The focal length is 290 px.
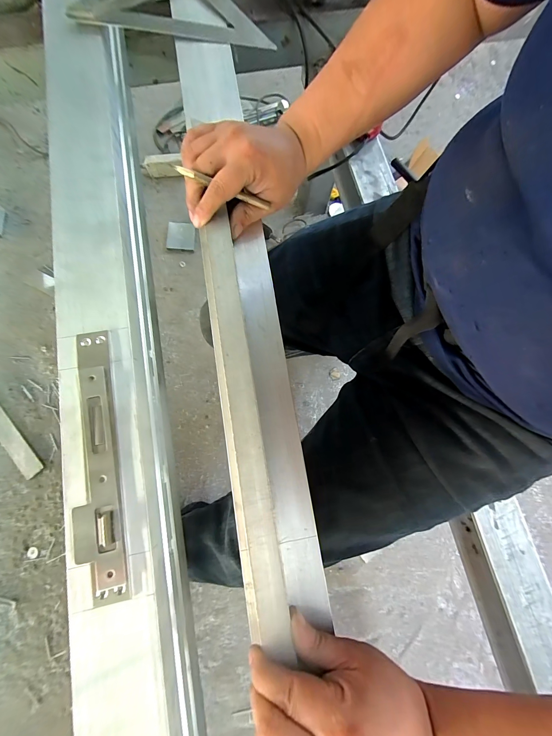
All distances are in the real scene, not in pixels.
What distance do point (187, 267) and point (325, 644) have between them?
0.904m

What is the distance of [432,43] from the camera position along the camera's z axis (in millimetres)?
262

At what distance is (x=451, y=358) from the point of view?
0.957 feet

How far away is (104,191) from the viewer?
32.5 centimetres

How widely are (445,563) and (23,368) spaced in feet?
4.082

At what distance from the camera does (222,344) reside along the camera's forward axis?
0.264 m

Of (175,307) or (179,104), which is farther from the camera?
(179,104)

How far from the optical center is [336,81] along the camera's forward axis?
0.924 ft

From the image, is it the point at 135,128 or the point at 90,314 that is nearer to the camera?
the point at 90,314

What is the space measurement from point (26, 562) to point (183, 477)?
1.410ft

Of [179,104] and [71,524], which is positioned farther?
[179,104]

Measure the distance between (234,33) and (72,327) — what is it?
1.423ft

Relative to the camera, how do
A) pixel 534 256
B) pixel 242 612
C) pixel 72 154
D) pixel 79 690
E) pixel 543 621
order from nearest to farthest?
pixel 534 256 < pixel 79 690 < pixel 72 154 < pixel 543 621 < pixel 242 612

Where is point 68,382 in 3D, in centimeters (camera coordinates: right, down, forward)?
(-19.9, 1.4, 27.7)

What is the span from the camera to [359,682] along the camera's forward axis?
202 mm

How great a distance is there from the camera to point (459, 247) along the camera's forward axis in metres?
0.228

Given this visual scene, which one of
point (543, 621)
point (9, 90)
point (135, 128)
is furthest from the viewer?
point (135, 128)

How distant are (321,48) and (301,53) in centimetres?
4.4

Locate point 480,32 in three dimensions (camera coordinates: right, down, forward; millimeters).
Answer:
(194, -317, 274)

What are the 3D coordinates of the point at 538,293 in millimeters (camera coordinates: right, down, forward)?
(178, -50, 196)

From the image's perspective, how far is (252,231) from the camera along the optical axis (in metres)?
0.313

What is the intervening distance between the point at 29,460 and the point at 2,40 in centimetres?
85.5

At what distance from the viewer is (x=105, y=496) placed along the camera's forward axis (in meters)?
0.255
